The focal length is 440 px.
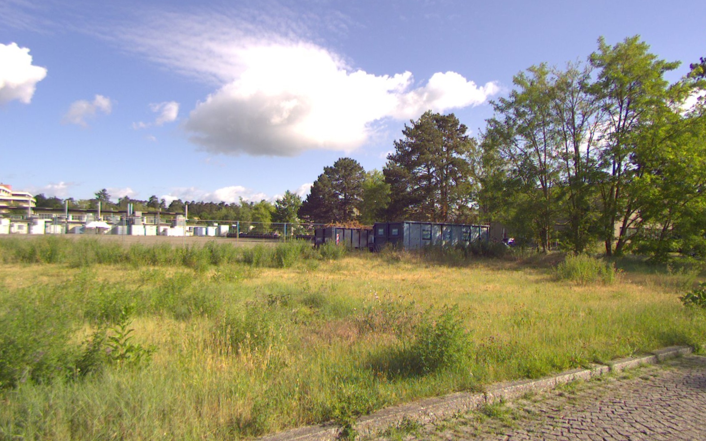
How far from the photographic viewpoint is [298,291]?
9534 mm

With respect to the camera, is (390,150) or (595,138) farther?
(390,150)

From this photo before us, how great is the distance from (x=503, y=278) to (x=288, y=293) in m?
7.43

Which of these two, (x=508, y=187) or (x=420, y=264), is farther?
(x=508, y=187)

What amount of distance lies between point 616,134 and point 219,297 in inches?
681

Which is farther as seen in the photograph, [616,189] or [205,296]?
[616,189]

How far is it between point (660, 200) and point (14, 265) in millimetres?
23014

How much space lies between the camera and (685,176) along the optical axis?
66.5ft

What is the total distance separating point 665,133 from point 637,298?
46.4 feet

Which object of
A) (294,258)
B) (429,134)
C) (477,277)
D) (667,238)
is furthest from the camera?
(429,134)

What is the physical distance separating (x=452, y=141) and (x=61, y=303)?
2428 inches

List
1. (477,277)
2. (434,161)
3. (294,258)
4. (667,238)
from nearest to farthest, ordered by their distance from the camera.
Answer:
(477,277), (294,258), (667,238), (434,161)

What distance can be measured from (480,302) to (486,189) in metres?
15.8

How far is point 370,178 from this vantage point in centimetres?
7966

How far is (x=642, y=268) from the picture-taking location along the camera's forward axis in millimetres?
16596

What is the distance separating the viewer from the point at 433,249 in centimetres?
2150

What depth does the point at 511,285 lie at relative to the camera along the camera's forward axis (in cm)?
1155

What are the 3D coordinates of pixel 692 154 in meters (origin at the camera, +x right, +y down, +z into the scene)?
(12.91, -2.41, 17.26)

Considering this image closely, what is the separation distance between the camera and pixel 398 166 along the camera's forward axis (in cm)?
6021

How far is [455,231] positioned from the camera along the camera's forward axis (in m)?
24.5

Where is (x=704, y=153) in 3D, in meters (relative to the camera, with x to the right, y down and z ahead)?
(14.02, -2.56, 18.11)

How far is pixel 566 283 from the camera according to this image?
1225 cm

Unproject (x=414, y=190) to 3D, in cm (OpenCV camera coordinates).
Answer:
(789, -368, 5755)
